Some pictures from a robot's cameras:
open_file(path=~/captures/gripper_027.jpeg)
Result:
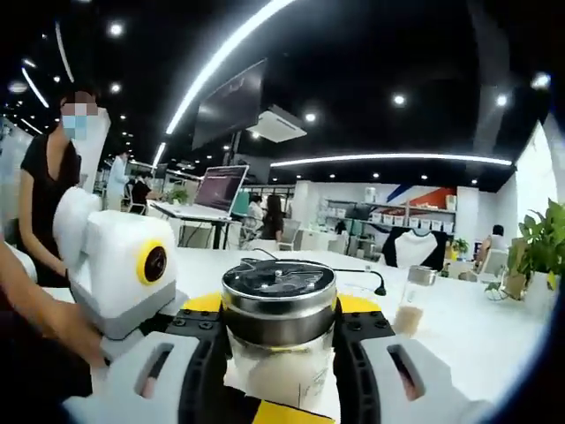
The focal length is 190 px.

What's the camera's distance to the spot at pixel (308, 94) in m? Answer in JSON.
{"value_m": 2.58}

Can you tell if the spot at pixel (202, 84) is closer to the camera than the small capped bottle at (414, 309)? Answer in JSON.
{"value": false}

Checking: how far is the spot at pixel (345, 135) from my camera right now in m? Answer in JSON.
{"value_m": 3.64}

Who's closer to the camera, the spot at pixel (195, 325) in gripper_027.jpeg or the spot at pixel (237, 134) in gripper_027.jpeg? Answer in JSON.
{"value": "spot at pixel (195, 325) in gripper_027.jpeg"}

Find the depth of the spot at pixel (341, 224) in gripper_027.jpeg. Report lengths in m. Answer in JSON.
{"value_m": 5.54}

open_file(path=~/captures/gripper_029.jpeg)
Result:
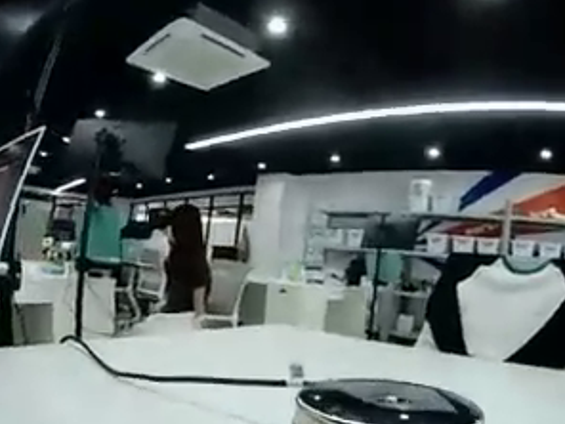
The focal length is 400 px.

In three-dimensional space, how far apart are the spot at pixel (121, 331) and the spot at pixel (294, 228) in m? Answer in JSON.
{"value_m": 4.24}

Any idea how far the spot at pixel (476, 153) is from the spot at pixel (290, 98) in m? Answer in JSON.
{"value_m": 2.55}

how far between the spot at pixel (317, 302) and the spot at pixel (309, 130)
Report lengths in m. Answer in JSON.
{"value_m": 2.79}

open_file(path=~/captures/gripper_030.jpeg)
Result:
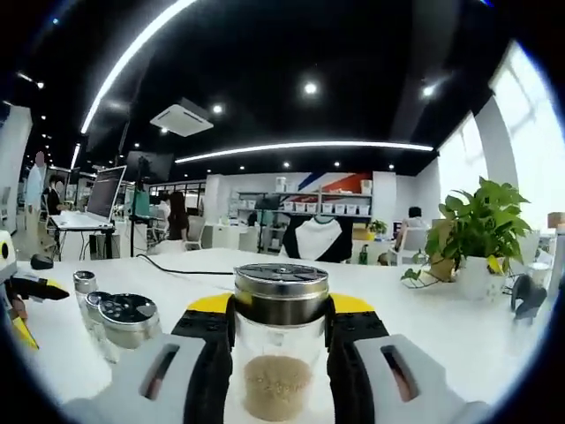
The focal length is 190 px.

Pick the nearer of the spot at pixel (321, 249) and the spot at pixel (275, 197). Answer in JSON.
{"value": "spot at pixel (321, 249)"}

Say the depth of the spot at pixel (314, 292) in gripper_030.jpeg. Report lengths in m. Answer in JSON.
{"value_m": 0.09}

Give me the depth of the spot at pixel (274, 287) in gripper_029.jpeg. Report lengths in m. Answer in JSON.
{"value_m": 3.44}

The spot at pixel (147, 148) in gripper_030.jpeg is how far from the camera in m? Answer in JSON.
{"value_m": 4.19}

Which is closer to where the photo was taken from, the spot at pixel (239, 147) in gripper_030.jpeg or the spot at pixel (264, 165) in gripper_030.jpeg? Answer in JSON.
{"value": "spot at pixel (239, 147) in gripper_030.jpeg"}

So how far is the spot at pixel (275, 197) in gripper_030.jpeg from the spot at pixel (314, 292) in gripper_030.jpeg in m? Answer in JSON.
{"value_m": 3.80}

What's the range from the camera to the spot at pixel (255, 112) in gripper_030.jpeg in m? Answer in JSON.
{"value_m": 3.14}

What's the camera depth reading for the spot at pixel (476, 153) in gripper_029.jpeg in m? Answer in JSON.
{"value_m": 4.95}

